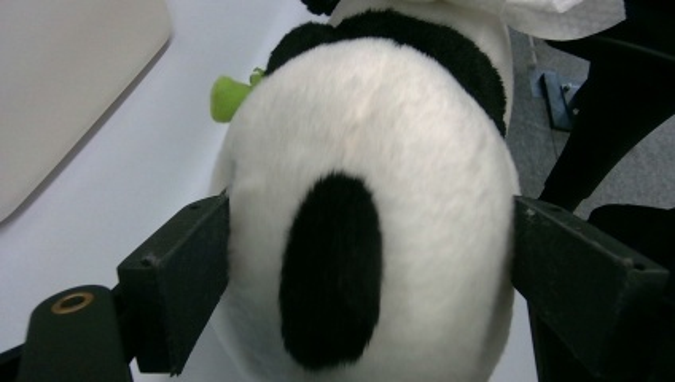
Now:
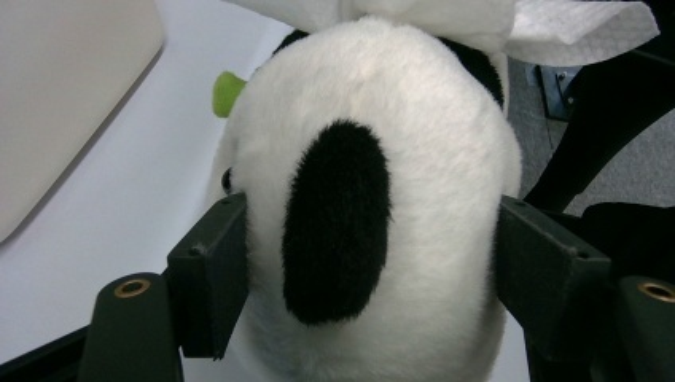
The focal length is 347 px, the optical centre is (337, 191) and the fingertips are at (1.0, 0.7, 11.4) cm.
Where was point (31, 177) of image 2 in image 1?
[31, 160]
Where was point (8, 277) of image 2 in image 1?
[8, 258]
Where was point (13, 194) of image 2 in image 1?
[13, 175]
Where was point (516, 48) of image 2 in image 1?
[511, 15]
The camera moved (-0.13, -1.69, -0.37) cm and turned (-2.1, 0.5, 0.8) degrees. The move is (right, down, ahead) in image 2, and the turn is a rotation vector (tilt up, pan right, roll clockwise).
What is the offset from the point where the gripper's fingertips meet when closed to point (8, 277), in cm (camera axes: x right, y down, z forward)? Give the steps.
Match in image 1: (8, 258)
Lens distortion: small
With the camera's turn undone = (8, 258) rotated by (2.1, -0.5, -0.8) degrees = (5, 250)
Disparity in y = 250 - 277 = -27 px
Pixels from centre = 250 - 191 = 59 px
Depth = (focal length * move down - pixels from centre * move ahead) / disparity = (347 * (-1.69) - 59 * (-0.37)) / (-27) = (-586.43 - (-21.83)) / (-27) = -564.6 / (-27) = 20.9 cm
Right of the camera ≈ -20.0 cm
Down from the camera ≈ 5.3 cm
From the fingertips = (right, down, depth) - fingertips = (-20.0, 5.3, 20.9) - (1.0, 0.7, 11.4) = (-21.0, 4.6, 9.5) cm
Would the fingertips close on that exact spot? no
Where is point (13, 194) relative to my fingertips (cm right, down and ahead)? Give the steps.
Match in image 1: (13, 175)
Lens distortion: small
With the camera's turn undone = (13, 175) rotated by (2.1, -0.5, -0.8) degrees = (6, 167)
Disparity in y = 167 - 194 = -27 px
Pixels from centre = 167 - 191 = -24 px
Depth = (focal length * move down - pixels from centre * move ahead) / disparity = (347 * (-1.69) - (-24) * (-0.37)) / (-27) = (-586.43 - 8.88) / (-27) = -595.31 / (-27) = 22.0 cm
Right of the camera ≈ -20.8 cm
Down from the camera ≈ 0.2 cm
From the fingertips = (right, down, depth) - fingertips = (-20.8, 0.2, 22.0) - (1.0, 0.7, 11.4) = (-21.8, -0.5, 10.6) cm
Would the fingertips close on that exact spot? no
